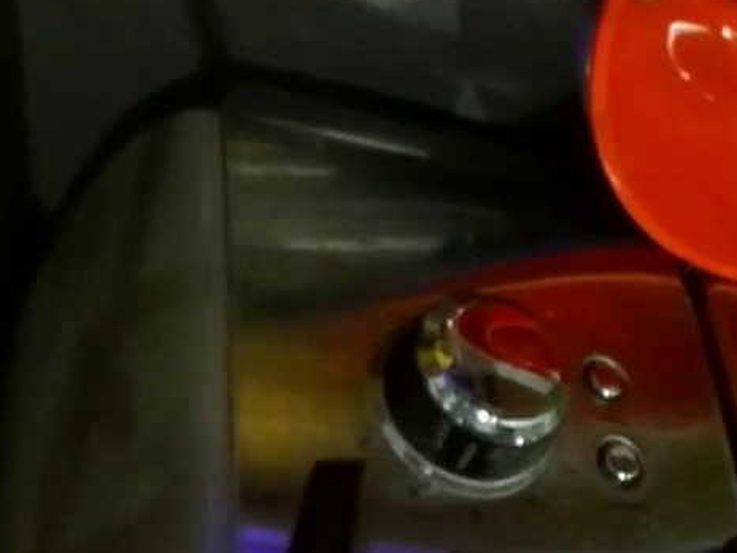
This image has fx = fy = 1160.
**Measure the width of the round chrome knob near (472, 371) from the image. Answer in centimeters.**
About 3.4 centimeters

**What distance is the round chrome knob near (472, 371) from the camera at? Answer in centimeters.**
About 20.9 centimeters

